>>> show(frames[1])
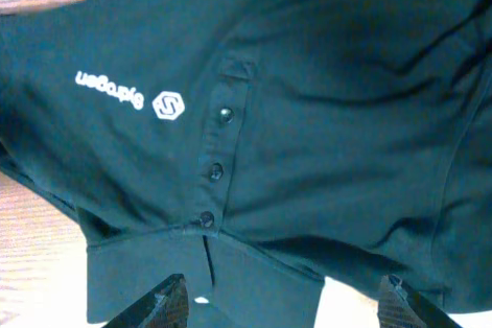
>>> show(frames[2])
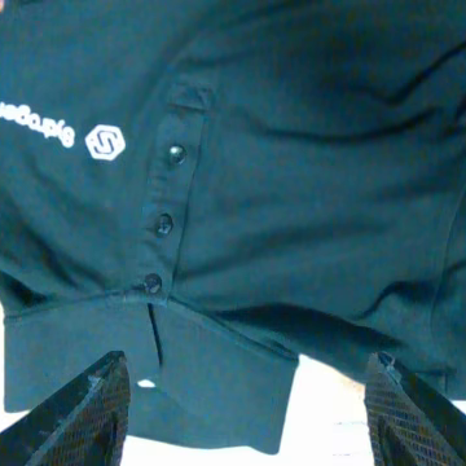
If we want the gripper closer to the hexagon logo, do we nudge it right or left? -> Left
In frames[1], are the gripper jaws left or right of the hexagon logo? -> Right
